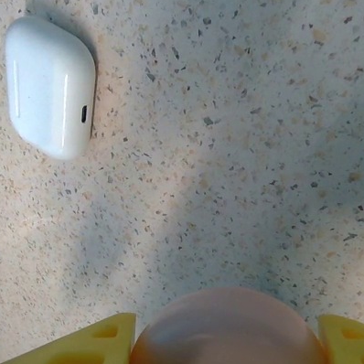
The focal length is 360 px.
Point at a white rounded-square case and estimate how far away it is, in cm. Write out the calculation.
Position in the image: (50, 85)
Edge pixels: (50, 22), (50, 156)
Apparent size = 156 - 22 = 134 px
Physical size ~ 5.8 cm
Depth = focal length * physical size / apparent size = 360 * 5.8 / 134 = 15.6 cm
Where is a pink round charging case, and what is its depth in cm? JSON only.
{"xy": [228, 341], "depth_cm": 7.5}
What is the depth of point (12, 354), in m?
0.381
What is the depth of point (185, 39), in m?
0.131
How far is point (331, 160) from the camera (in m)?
0.120
